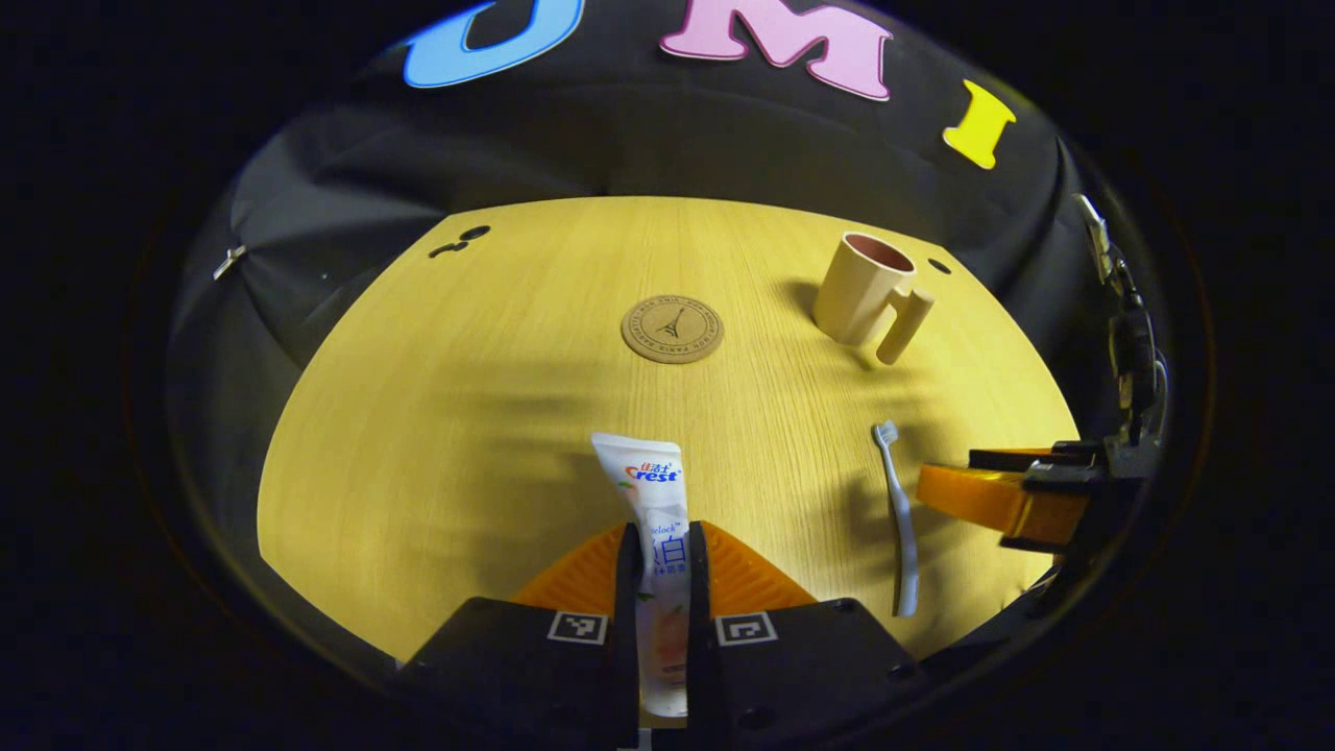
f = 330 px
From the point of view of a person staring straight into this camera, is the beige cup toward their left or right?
left
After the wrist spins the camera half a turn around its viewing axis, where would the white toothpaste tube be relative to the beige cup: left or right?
right
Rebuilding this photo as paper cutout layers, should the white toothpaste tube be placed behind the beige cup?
no
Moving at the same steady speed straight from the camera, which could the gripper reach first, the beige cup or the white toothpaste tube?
the white toothpaste tube
